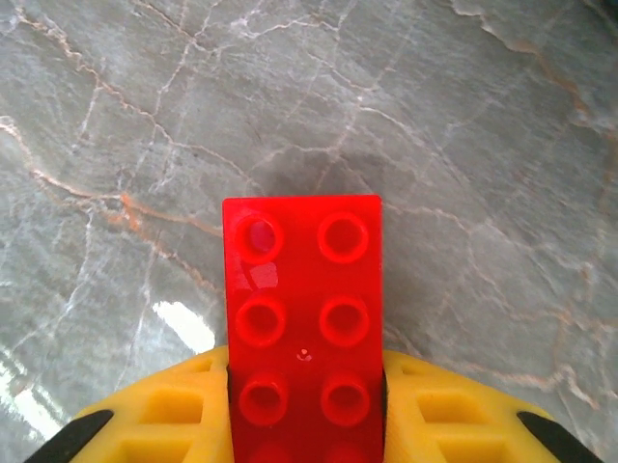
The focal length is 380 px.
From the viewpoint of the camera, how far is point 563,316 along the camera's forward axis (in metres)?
0.098

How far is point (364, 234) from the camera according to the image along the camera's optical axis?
0.072 meters

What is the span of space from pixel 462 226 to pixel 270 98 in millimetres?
59

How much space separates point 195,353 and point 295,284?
47 mm

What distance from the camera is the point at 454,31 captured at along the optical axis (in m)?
0.093

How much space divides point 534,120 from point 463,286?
0.046m

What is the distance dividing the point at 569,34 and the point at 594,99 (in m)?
0.017

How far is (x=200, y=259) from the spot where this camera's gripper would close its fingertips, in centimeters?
4.1

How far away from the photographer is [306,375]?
0.075 metres

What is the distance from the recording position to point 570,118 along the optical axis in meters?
0.093

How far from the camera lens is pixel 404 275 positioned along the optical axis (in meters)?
0.099

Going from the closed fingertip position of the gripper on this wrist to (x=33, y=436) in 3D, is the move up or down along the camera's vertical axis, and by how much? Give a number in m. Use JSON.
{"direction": "down", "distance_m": 0.024}

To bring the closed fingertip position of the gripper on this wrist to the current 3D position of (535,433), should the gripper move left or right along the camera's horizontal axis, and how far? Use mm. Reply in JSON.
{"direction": "right", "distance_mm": 33}

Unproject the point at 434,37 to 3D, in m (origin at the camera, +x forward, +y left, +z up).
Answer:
(0.093, -0.030, 0.047)

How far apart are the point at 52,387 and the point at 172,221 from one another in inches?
2.34

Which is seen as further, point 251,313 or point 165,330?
point 165,330

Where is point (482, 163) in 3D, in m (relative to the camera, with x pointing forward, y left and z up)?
(0.095, -0.043, 0.016)

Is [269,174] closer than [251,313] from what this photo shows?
No

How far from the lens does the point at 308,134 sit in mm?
96

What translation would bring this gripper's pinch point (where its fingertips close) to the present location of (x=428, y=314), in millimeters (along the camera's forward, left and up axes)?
(6, -30, 12)

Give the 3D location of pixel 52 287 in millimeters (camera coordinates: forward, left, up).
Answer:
(103, 72, -16)

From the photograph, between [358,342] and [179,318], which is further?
[179,318]

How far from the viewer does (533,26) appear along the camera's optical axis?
0.092 m

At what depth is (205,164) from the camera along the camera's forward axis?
0.322ft

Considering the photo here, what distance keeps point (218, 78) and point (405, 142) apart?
50mm
